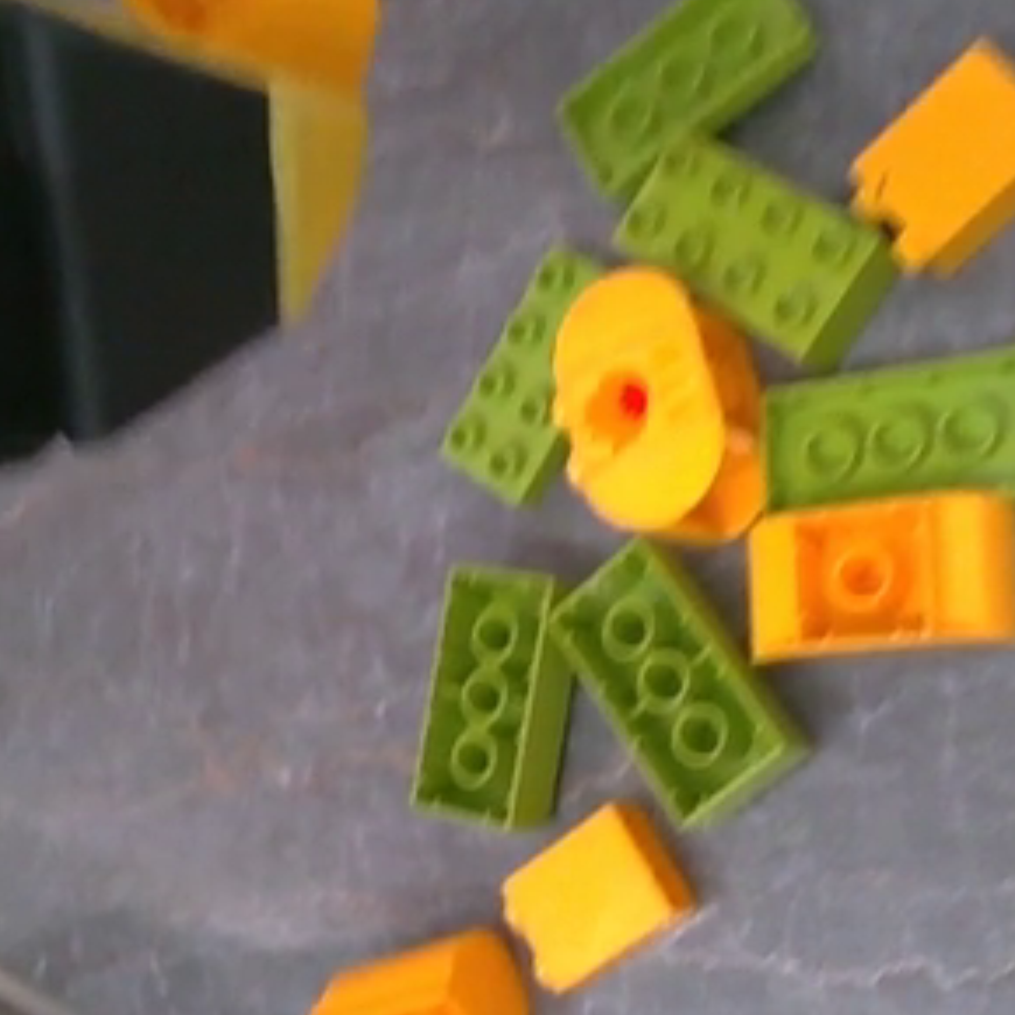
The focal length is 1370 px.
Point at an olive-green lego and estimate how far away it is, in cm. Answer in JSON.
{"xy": [950, 425], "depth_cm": 30.7}
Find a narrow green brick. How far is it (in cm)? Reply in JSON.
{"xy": [789, 260], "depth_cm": 32.0}
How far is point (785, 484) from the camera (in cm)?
32.8
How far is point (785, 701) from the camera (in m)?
0.332
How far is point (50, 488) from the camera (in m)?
0.474
